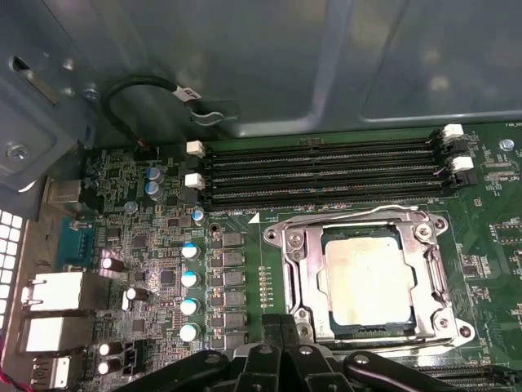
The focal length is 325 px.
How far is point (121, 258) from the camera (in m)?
0.181
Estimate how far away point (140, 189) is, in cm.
19.4
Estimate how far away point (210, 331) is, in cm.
16.6
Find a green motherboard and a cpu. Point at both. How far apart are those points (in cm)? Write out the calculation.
Green motherboard: pixel (237, 270), depth ≈ 17.4 cm
Cpu: pixel (366, 280), depth ≈ 16.4 cm
Offset across the image ≈ 6.6 cm
Depth offset = 17.4 - 16.4 = 1.0 cm
Distance = sqrt(offset across the image^2 + depth offset^2) = sqrt(6.6^2 + 1.0^2) = 6.7 cm
